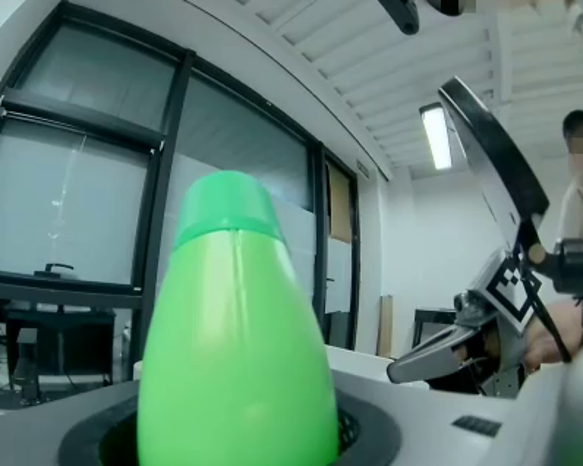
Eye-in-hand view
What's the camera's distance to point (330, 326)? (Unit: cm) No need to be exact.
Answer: The camera sees point (330, 326) at a depth of 239 centimetres.
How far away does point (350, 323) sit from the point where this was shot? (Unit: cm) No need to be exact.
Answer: The camera is separated from point (350, 323) by 276 centimetres.
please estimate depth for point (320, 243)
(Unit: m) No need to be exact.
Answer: Point (320, 243) lies at roughly 2.26 metres from the camera.
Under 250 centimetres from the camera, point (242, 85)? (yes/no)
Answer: Yes
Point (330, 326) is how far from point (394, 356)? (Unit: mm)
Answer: The distance from point (394, 356) to point (330, 326) is 1407 millimetres.
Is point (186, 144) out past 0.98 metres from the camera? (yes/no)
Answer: Yes
